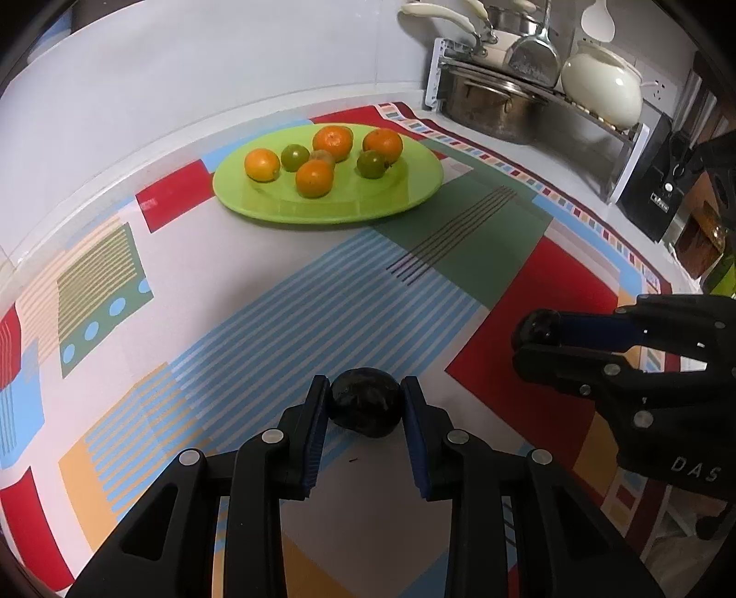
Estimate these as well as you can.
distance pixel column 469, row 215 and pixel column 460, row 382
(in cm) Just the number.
15.3
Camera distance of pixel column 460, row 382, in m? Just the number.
0.135
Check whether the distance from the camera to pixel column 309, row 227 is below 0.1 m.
no
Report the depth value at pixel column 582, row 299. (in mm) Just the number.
177
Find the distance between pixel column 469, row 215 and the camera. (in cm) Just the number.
22.2
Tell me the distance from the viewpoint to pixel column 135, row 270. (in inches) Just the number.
6.6
